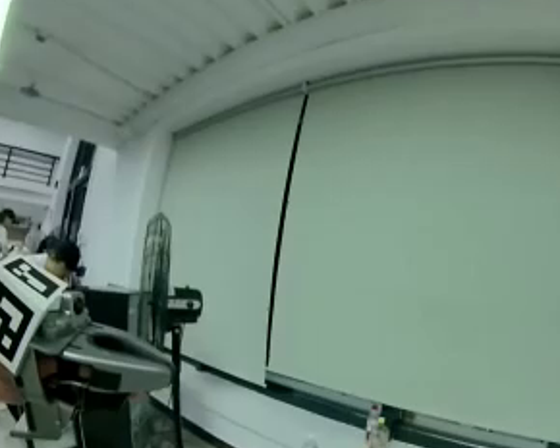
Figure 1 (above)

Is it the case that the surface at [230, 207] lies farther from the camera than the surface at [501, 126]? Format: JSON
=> {"value": true}
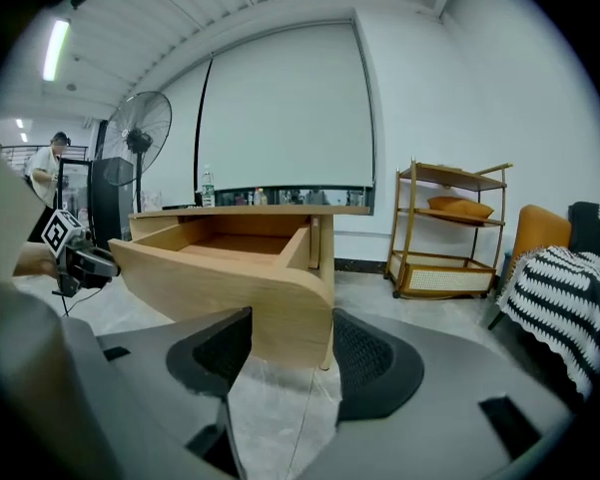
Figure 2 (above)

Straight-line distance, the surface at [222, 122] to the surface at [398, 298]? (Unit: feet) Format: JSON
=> {"value_ft": 6.7}
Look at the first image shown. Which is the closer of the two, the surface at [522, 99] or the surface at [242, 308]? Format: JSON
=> {"value": "surface at [522, 99]"}
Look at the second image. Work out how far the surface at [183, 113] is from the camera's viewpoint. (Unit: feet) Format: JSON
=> {"value_ft": 4.0}
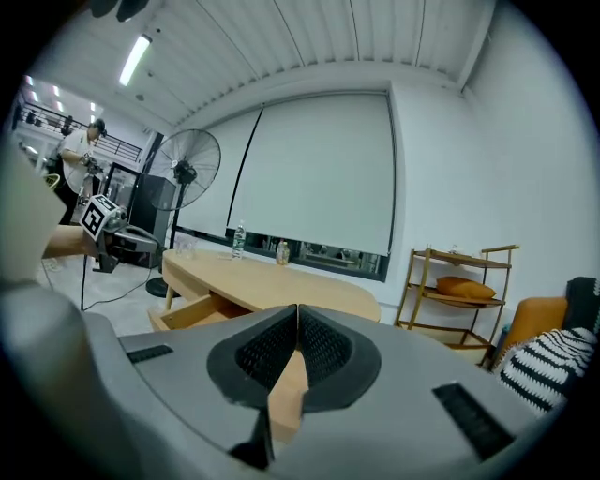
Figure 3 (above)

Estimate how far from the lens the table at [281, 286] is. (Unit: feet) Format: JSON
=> {"value_ft": 1.6}
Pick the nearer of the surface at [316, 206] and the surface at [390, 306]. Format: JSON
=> {"value": "surface at [390, 306]"}
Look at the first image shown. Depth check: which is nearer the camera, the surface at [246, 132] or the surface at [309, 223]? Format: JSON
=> {"value": "surface at [309, 223]"}
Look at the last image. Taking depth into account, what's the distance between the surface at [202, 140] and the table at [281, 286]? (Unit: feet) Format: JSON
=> {"value_ft": 4.5}
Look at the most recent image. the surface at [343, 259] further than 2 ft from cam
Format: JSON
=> {"value": true}
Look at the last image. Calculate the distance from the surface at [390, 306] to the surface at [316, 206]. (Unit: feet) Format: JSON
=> {"value_ft": 3.3}
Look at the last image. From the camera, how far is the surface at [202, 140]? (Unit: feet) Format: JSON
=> {"value_ft": 3.1}
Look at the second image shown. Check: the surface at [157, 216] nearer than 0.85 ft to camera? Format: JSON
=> {"value": false}
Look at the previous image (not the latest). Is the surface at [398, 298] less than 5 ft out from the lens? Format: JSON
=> {"value": true}
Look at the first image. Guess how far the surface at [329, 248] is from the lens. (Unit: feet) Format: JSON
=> {"value_ft": 5.4}
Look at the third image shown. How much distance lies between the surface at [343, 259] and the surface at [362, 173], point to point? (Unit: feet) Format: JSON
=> {"value_ft": 2.7}
